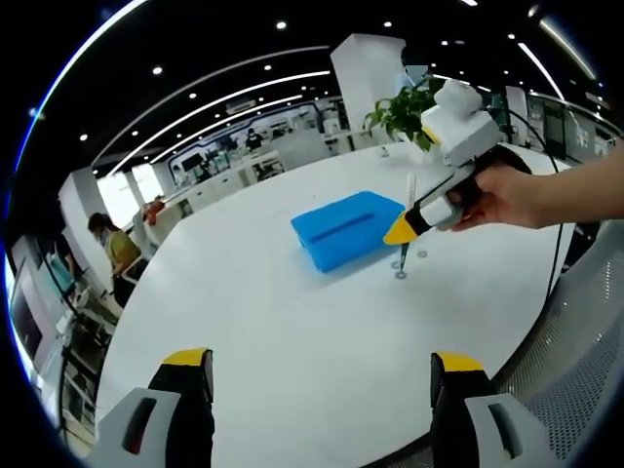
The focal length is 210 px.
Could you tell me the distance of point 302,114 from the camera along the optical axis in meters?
4.67

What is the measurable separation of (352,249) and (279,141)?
1598 millimetres

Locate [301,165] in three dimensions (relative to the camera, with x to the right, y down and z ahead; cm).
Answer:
(-18.3, -73.3, 161.8)

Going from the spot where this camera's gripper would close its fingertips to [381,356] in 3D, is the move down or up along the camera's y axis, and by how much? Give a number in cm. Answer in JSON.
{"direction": "down", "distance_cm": 4.6}

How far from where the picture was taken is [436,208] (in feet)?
0.56

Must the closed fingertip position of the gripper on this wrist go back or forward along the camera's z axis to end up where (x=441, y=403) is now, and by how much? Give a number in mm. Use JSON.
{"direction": "back", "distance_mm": 57}

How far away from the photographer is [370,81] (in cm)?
232.3

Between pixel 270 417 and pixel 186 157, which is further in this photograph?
pixel 186 157

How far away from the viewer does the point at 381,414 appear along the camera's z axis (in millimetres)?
133

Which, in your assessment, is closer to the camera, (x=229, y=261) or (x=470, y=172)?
(x=470, y=172)

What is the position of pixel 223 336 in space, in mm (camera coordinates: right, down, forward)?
(-141, 119, 249)

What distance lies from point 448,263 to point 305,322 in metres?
0.21

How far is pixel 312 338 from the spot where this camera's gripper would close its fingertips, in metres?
0.11

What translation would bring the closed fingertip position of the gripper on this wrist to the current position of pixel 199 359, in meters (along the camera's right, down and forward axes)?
(-0.064, -0.007, -0.039)

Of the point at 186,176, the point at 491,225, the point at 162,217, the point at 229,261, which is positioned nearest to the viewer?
the point at 491,225

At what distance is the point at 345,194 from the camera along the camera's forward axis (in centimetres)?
54.8

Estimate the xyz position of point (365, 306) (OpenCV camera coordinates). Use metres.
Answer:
(0.050, 0.066, 0.240)

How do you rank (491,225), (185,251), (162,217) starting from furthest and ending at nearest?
(162,217), (185,251), (491,225)

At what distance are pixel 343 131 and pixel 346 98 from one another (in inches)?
25.05

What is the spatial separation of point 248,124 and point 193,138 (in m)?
1.62

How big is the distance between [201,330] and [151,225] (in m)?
2.87

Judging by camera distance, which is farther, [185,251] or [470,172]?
[185,251]

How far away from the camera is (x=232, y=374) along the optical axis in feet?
0.65

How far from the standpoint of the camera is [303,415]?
0.486 ft

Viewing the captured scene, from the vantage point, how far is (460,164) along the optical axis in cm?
14.5

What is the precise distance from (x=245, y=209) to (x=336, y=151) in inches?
147.19

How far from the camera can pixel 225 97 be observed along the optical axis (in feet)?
10.32
